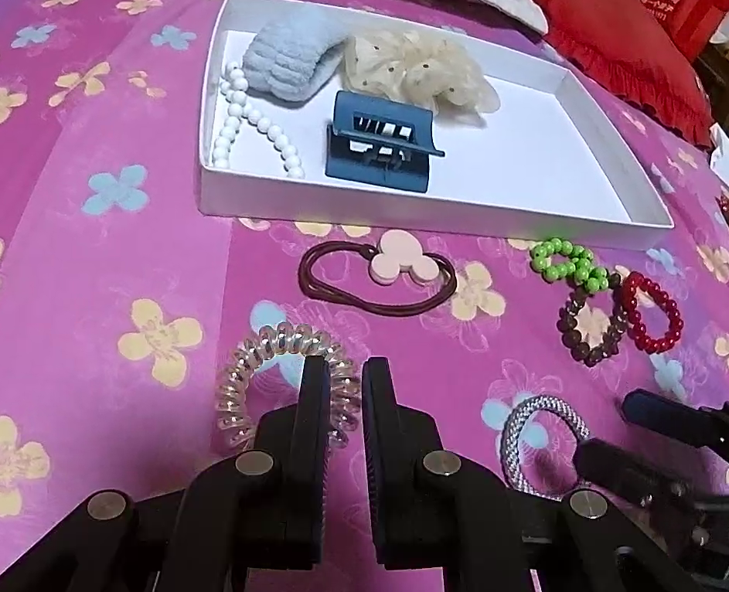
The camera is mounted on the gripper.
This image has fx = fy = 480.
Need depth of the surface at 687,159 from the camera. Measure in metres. 0.490 m
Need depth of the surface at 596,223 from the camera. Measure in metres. 0.283 m
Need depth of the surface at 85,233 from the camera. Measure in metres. 0.203 m
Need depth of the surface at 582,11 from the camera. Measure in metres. 0.516 m
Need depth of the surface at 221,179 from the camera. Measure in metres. 0.210 m
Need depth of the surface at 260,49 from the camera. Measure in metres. 0.265 m
